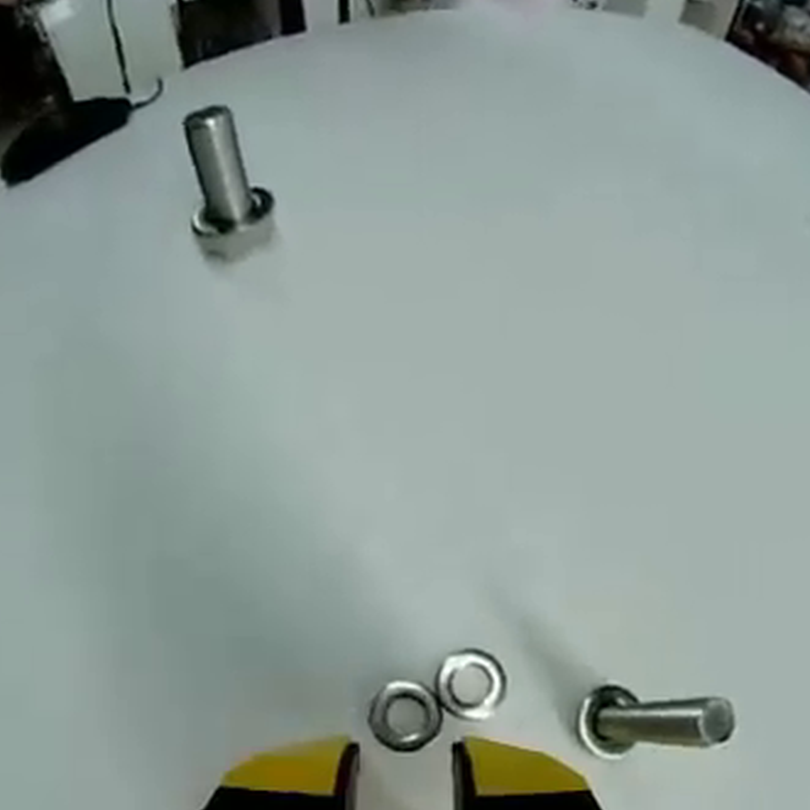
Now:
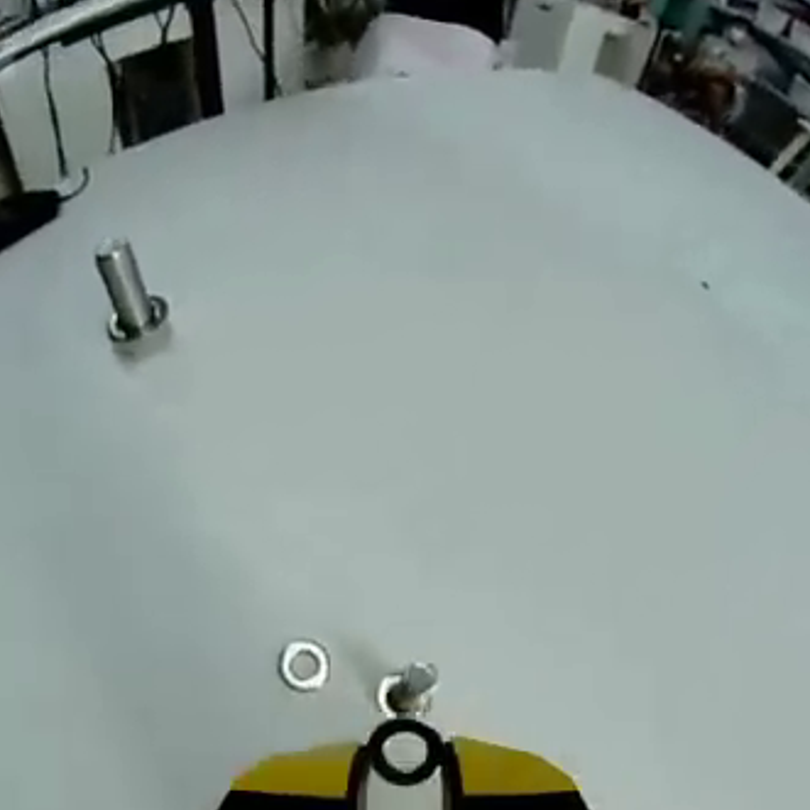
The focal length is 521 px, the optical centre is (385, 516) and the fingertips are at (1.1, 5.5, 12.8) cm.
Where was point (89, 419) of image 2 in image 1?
[163, 331]
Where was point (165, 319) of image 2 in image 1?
[267, 213]
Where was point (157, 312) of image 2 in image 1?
[259, 204]
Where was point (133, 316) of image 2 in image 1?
[227, 206]
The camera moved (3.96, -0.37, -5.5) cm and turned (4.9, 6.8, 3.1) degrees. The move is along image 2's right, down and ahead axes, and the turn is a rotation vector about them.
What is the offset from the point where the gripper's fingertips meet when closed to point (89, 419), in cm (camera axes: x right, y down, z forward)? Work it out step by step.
Match in image 1: (163, 331)
Lens distortion: too large to triangulate
Depth ≈ 23.4 cm
Right of the camera ≈ -15.3 cm
Down from the camera ≈ -5.0 cm
Offset = (right, down, depth) − fingertips = (-15.3, -5.0, 23.4) − (1.1, 5.5, 12.8) = (-16.4, -10.5, 10.6) cm
If I closed now, would that point be between the fingertips? no
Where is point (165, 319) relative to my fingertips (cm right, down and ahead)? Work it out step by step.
Match in image 1: (267, 213)
Lens distortion: too large to triangulate
Depth ≈ 24.6 cm
Right of the camera ≈ -11.8 cm
Down from the camera ≈ -10.6 cm
Offset = (right, down, depth) − fingertips = (-11.8, -10.6, 24.6) − (1.1, 5.5, 12.8) = (-12.9, -16.1, 11.8) cm
If I closed now, would that point be between the fingertips? no
